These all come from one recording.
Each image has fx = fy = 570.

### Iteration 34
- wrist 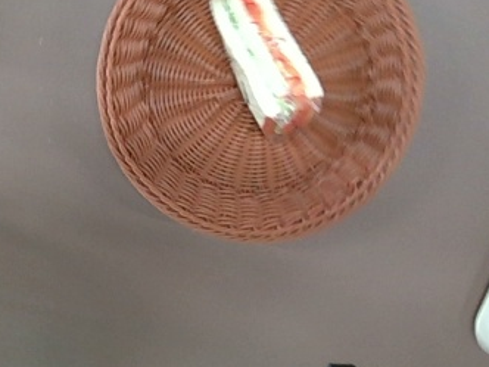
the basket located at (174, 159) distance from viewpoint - 575 millimetres
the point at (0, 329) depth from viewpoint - 639 millimetres
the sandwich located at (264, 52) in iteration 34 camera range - 473 millimetres

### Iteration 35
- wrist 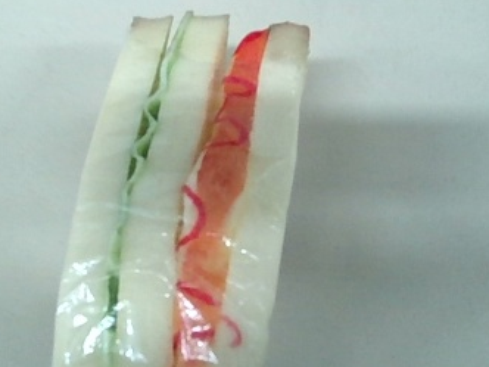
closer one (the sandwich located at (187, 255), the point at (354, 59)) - the sandwich located at (187, 255)
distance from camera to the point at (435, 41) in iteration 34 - 565 millimetres

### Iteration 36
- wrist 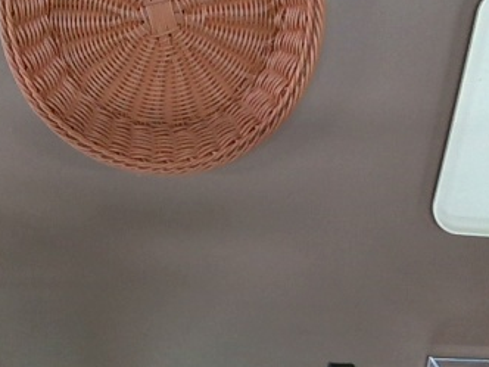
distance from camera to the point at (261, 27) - 556 millimetres
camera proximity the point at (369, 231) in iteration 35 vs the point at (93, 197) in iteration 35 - the point at (93, 197) in iteration 35
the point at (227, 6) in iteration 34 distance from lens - 508 millimetres
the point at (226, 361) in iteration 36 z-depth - 695 millimetres
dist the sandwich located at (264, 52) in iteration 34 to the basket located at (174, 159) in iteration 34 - 158 millimetres
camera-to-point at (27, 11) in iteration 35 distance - 208 millimetres
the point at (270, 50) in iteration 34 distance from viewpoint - 473 millimetres
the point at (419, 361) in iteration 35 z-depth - 250 millimetres
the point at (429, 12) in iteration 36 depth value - 575 millimetres
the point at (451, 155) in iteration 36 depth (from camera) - 622 millimetres
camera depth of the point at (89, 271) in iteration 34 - 622 millimetres
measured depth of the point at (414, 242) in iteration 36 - 656 millimetres
